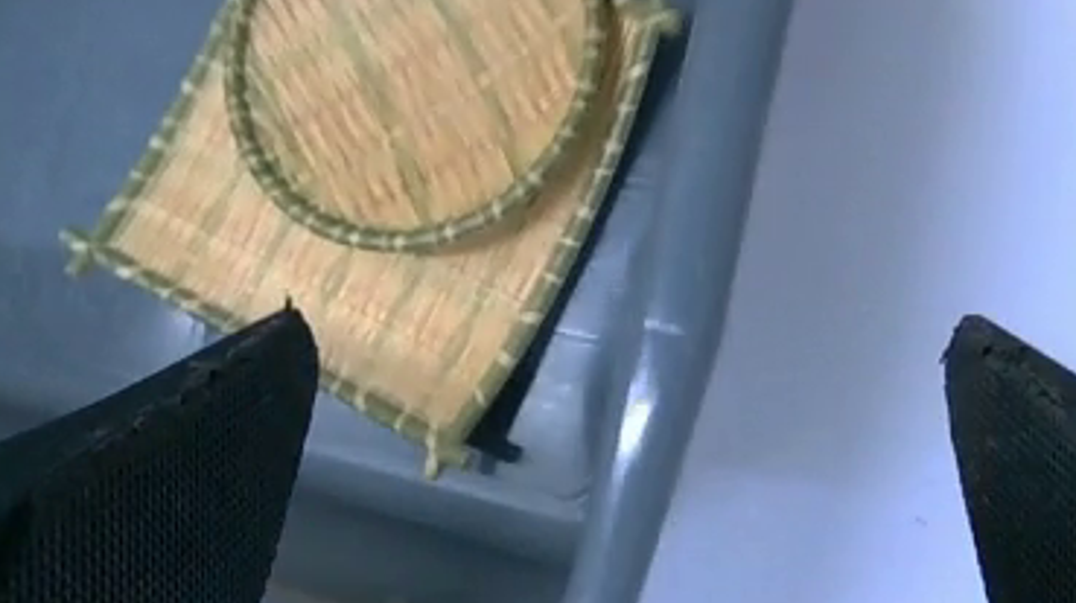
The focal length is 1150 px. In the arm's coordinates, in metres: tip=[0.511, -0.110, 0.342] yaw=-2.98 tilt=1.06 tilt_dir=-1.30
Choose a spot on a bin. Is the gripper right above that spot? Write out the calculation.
Bin: pixel (625, 342)
Spot straight below the gripper: (829, 375)
Gap right in the picture ≈ -0.051 m
Gap up in the picture ≈ 0.008 m
Picture right, in the arm's axes = (cos(yaw), sin(yaw)) = (cos(-2.98), sin(-2.98)) = (-0.987, -0.161)
Picture up, in the arm's axes = (-sin(yaw), cos(yaw)) = (0.161, -0.987)
Move = gap right × picture right + gap up × picture up = -0.051 × (-0.987, -0.161) + 0.008 × (0.161, -0.987) = (0.052, 0.000) m
Goal = tip + move = (0.511, -0.110) + (0.052, 0.000) = (0.563, -0.110) m
Length of the move = √(0.052² + 0.000²) = 0.052 m
Lined up (within 0.02 m)? 0.052 ≥ 0.02, so no
